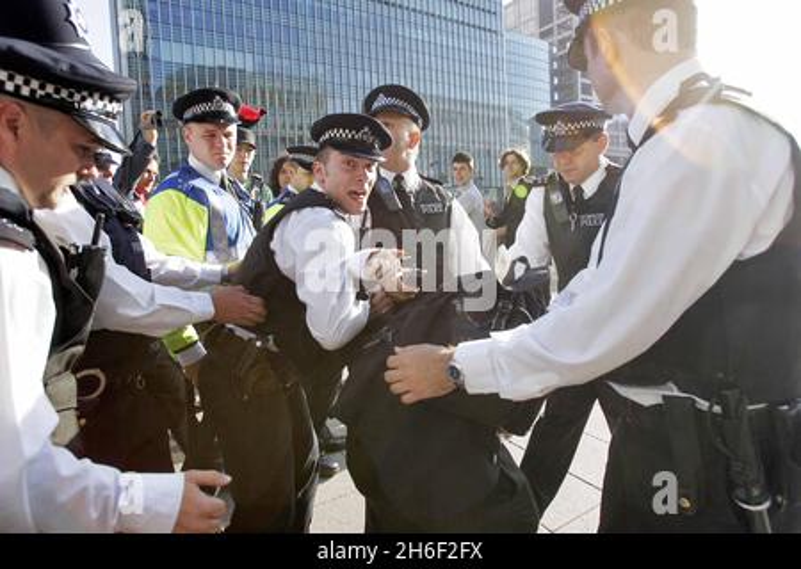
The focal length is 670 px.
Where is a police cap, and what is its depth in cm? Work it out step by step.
Location: (353, 136)
Opposite edges: (312, 127), (390, 143)
Size in the image = √((390 − 312)² + (143 − 127)²) = 80 px
Physical size ≈ 25.7 cm
Distance from the camera = focal length × physical size / size in the image = 670 × 25.7 / 80 = 215.2 cm
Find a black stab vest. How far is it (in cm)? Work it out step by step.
Location: (130, 256)
Opposite edges: (111, 185), (121, 381)
Size in the image = √((121 − 111)² + (381 − 185)²) = 196 px
Physical size ≈ 57.0 cm
Distance from the camera = focal length × physical size / size in the image = 670 × 57.0 / 196 = 194.8 cm
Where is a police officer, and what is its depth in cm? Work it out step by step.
Location: (292, 331)
Opposite edges: (242, 530), (349, 114)
Size in the image = √((349 − 242)² + (530 − 114)²) = 430 px
Physical size ≈ 131.5 cm
Distance from the camera = focal length × physical size / size in the image = 670 × 131.5 / 430 = 204.9 cm
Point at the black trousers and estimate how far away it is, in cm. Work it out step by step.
Location: (260, 440)
Opposite edges: (221, 329), (292, 532)
Size in the image = √((292 − 221)² + (532 − 329)²) = 215 px
Physical size ≈ 66.2 cm
Distance from the camera = focal length × physical size / size in the image = 670 × 66.2 / 215 = 206.3 cm
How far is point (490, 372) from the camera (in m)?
1.44
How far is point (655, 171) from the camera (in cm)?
129.6
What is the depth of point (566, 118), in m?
2.72
